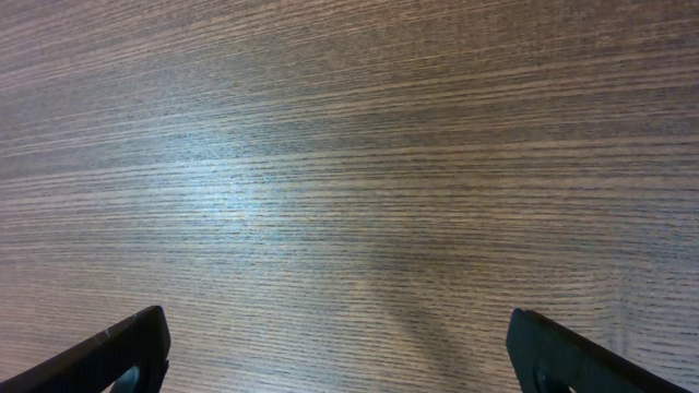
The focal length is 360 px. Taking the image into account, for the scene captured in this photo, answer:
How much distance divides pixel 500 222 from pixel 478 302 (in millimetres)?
31

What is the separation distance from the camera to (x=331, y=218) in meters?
0.149

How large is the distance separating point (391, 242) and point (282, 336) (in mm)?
66

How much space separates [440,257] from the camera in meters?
0.136

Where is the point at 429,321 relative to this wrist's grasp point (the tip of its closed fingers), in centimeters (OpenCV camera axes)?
(3.3, 1.4, 4.3)

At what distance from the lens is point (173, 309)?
0.177 metres

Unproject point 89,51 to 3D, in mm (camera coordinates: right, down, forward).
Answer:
(-140, -78, 190)

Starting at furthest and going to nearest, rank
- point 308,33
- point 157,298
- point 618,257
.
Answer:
point 157,298 → point 308,33 → point 618,257

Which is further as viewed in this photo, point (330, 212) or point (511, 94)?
point (330, 212)

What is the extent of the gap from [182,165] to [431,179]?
4.67 inches

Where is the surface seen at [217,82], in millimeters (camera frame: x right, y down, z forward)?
(-60, -53, 165)

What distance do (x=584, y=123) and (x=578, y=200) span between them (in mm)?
26

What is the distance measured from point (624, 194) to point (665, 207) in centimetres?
1.2

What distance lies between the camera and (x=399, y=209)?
0.460 feet

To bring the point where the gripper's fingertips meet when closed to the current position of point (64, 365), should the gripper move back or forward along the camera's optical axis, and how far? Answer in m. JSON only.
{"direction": "back", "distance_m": 0.033}

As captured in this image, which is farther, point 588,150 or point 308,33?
point 308,33

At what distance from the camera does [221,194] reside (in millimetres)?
166

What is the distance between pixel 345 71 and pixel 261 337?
12.3 centimetres

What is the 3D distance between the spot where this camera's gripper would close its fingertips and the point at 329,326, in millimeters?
60

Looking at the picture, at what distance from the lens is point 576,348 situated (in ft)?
0.229

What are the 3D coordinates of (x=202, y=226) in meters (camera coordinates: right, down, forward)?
(-0.069, 0.015, 0.170)

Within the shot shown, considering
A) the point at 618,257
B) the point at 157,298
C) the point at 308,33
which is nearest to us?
the point at 618,257

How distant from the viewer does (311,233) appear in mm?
152

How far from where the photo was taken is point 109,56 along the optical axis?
186 mm

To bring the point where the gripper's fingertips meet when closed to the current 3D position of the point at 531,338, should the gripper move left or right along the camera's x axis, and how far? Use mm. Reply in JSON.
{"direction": "right", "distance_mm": 45}

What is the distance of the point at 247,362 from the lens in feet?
0.537

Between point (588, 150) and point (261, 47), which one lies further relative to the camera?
point (261, 47)
